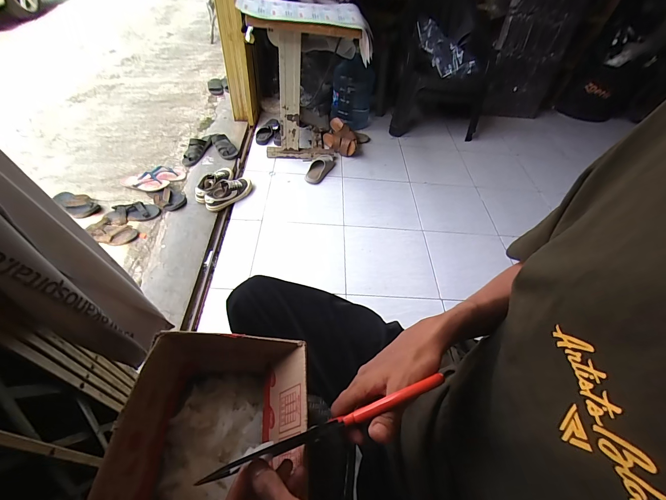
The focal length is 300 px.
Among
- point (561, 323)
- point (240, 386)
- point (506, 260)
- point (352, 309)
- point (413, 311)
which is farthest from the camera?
point (506, 260)

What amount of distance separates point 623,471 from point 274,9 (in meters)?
1.47

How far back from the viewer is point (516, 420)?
24.6 cm

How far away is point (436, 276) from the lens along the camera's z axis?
1332 millimetres

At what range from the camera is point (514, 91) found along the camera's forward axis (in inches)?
85.55

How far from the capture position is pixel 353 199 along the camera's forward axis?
5.198 ft

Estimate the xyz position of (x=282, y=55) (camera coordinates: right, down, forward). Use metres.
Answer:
(-0.217, -0.834, 1.310)

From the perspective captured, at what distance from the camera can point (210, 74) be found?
238.5 cm

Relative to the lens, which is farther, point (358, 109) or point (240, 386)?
point (358, 109)

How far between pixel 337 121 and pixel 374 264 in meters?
1.05

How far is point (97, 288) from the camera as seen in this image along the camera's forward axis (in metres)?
0.37

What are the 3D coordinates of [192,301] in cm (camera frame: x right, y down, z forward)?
(-54.4, 19.8, 118.0)

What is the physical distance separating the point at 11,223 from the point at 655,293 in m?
0.47

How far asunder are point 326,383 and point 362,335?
94mm

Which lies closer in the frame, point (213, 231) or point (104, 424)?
point (104, 424)

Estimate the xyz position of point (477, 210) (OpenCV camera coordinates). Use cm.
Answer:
(78.3, -21.3, 164.4)

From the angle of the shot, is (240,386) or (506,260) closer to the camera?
(240,386)

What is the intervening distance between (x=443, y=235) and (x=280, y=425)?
4.415 feet

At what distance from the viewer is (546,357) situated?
0.23m

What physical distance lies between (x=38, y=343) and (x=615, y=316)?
662mm

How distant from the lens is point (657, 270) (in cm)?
16.0

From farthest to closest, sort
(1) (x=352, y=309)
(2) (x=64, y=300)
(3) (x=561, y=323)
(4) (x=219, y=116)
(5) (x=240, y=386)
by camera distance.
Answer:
(4) (x=219, y=116) > (1) (x=352, y=309) > (5) (x=240, y=386) > (2) (x=64, y=300) > (3) (x=561, y=323)

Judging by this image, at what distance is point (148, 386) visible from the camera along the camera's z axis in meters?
0.32
